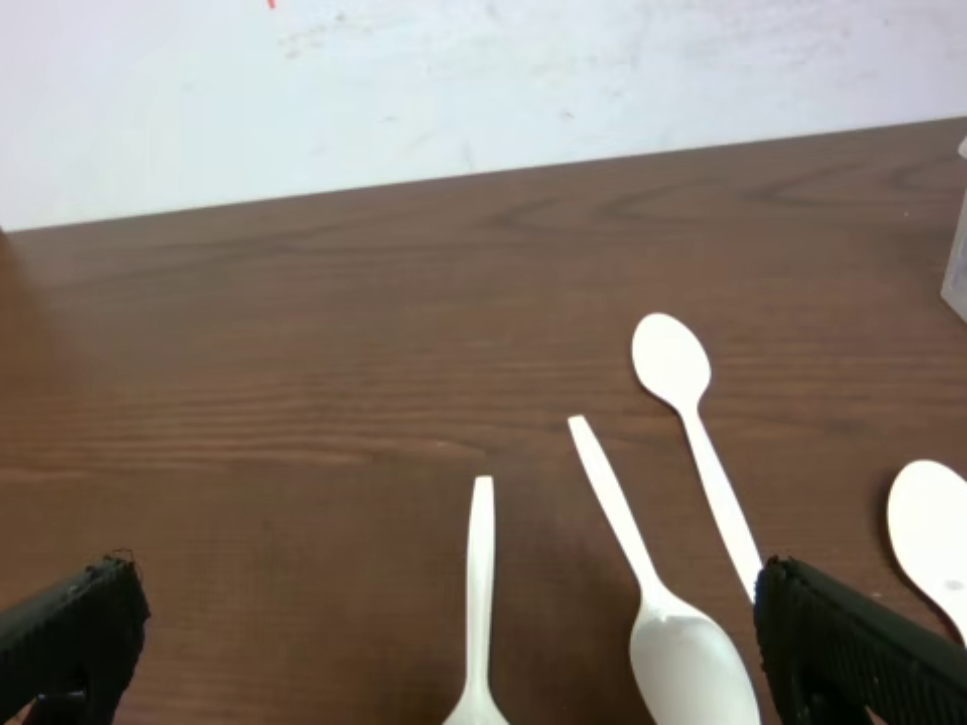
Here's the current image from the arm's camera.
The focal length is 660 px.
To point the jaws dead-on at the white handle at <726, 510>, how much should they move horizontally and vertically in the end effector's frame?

It's 12.2cm to the right and 10.7cm down in the gripper's frame.

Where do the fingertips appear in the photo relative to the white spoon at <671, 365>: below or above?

The fingertips appear below the white spoon at <671, 365> in the photo.

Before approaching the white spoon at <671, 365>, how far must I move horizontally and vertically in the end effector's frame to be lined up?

The in-plane displacement from the gripper axis to the white spoon at <671, 365> amounts to 12.2cm to the right and 8.2cm down.

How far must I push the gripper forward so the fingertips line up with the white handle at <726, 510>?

15.2cm along the approach axis.

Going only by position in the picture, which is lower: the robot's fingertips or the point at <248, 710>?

In the picture, the point at <248, 710> appears lower than the robot's fingertips.

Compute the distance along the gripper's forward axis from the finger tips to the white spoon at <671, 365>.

24.1cm forward.

